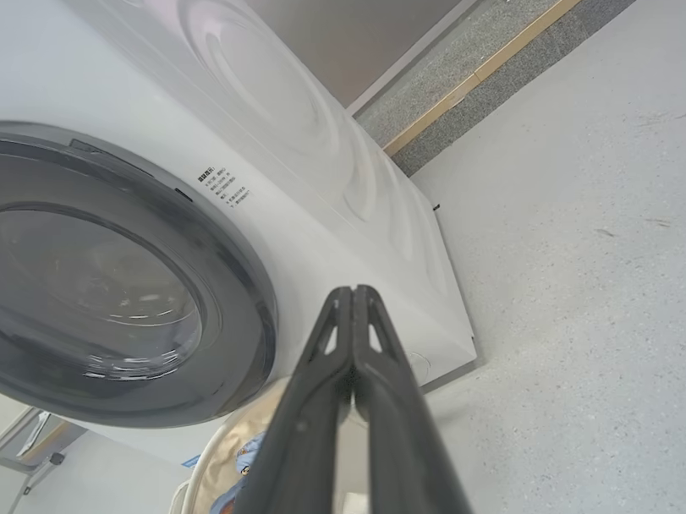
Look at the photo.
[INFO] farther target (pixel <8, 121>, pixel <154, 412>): pixel <154, 412>
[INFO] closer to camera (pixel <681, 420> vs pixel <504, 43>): pixel <681, 420>
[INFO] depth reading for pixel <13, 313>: 58.1 cm
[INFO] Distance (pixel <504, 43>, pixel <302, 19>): 56.2 cm
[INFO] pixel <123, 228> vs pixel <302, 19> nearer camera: pixel <123, 228>
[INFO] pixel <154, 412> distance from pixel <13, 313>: 24.3 cm
